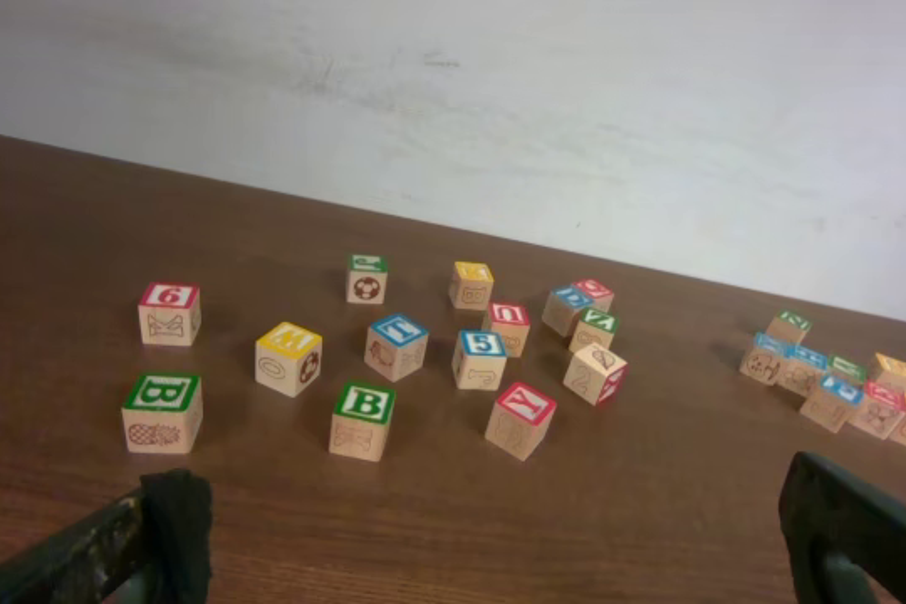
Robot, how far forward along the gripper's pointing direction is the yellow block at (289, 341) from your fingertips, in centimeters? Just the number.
22.5
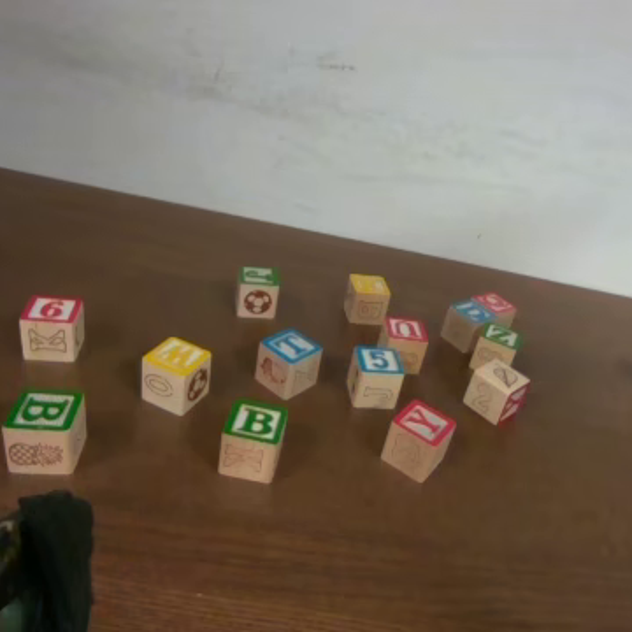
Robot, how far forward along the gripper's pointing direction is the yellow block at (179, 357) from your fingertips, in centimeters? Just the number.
22.5
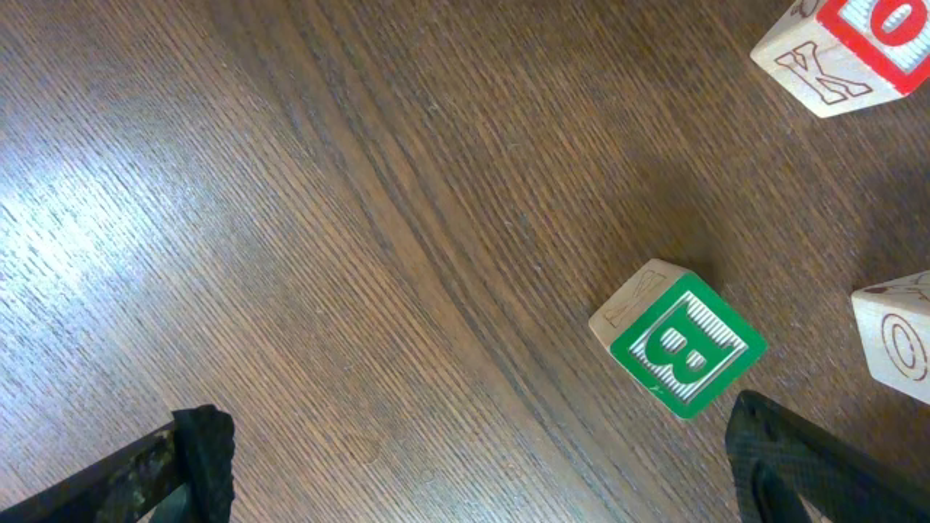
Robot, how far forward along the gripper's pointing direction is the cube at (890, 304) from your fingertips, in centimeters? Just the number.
4.6
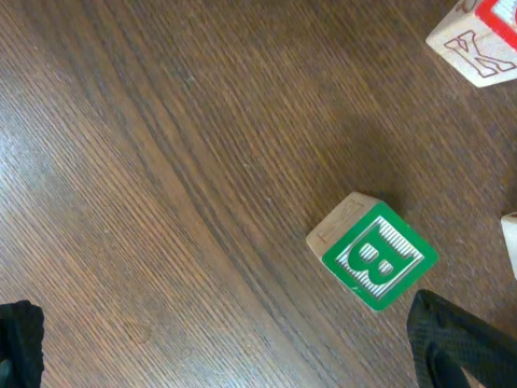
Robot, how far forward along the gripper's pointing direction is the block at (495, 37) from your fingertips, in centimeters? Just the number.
5.9
